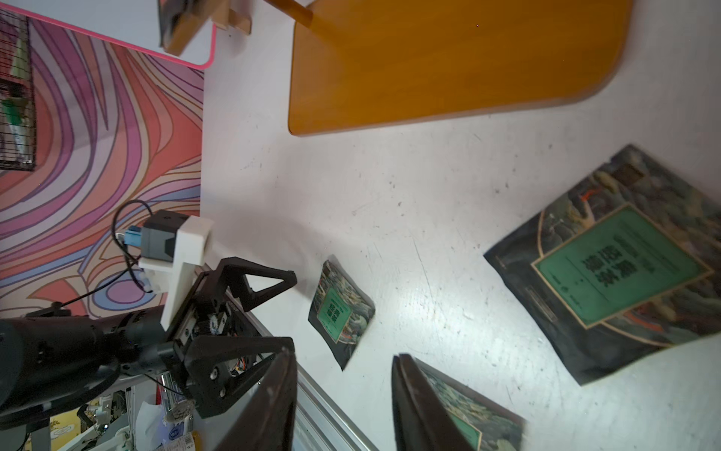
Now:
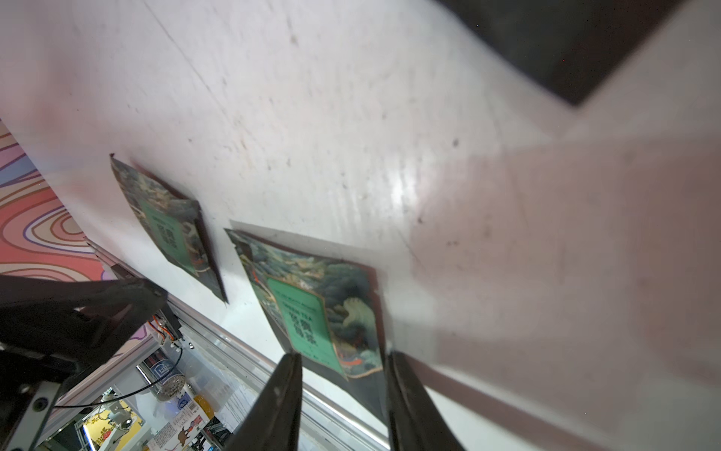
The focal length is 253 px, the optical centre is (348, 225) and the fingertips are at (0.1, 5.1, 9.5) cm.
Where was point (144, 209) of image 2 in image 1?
[327, 292]
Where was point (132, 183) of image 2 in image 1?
[336, 280]
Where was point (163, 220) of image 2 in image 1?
[338, 304]
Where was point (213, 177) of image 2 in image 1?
[400, 309]
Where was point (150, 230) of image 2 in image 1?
[320, 302]
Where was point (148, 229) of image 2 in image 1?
[319, 301]
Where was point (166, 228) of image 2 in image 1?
[336, 308]
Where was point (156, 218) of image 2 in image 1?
[333, 300]
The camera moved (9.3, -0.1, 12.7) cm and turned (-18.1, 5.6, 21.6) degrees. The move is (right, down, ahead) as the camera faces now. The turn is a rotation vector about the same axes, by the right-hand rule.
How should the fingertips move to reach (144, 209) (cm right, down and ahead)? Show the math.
In image 1: (327, 292)
Lens distortion: small
Without the rotation = (327, 292) rotated by (18.1, -5.6, -21.6) degrees = (314, 220)
Disparity in x = 314 - 144 = 170 px
Pixels from centre = 314 - 348 = -34 px
Depth = (focal length * move right - pixels from centre * move ahead) / disparity = (253 * 9.3 - (-34) * 12.7) / 170 = (2352.9 - (-431.8)) / 170 = 2784.7 / 170 = 16.4 cm
Right of the camera ~ -13.3 cm
Down from the camera ~ -0.9 cm
Offset = (right, down, depth) - fingertips = (-13.3, -0.9, 16.4) - (0.1, 5.1, 9.5) = (-13.4, -6.0, 6.9) cm
Between the fingers? no
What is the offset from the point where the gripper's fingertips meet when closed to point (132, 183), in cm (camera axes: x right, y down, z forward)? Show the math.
In image 1: (336, 280)
Lens distortion: small
Without the rotation = (336, 280) rotated by (18.1, -5.6, -21.6) degrees = (318, 206)
Disparity in x = 318 - 132 = 186 px
Pixels from centre = 318 - 348 = -30 px
Depth = (focal length * move right - pixels from centre * move ahead) / disparity = (253 * 9.3 - (-30) * 12.7) / 186 = (2352.9 - (-381)) / 186 = 2733.9 / 186 = 14.7 cm
Right of the camera = (x - centre x) * depth / focal length = (132 - 348) * 14.7 / 253 = -12.6 cm
Down from the camera = (y - centre y) * depth / focal length = (183 - 225) * 14.7 / 253 = -2.4 cm
Offset = (right, down, depth) - fingertips = (-12.6, -2.4, 14.7) - (0.1, 5.1, 9.5) = (-12.7, -7.5, 5.2) cm
Between the fingers? no
